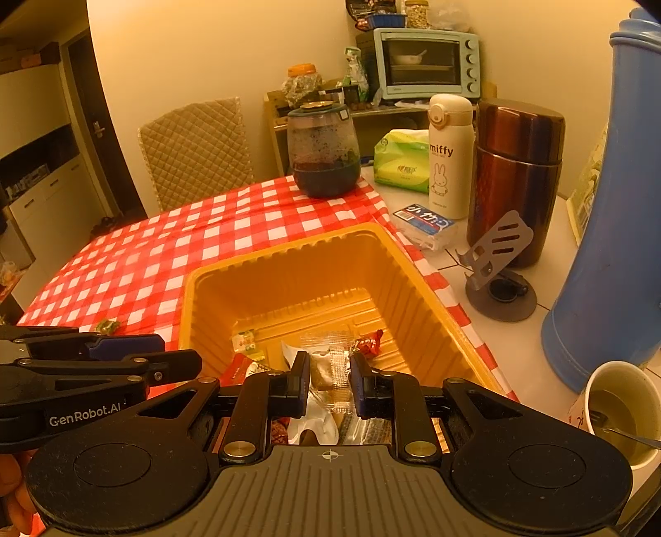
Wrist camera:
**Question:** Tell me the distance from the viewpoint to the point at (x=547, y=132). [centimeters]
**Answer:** 23.3 centimeters, roughly.

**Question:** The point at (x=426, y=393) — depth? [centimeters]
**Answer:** 8.7 centimeters, roughly.

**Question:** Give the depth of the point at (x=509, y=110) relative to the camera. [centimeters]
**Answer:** Depth: 24.9 centimeters.

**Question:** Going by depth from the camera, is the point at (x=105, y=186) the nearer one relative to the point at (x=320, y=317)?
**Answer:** no

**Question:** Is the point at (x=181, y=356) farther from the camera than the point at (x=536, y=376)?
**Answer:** no

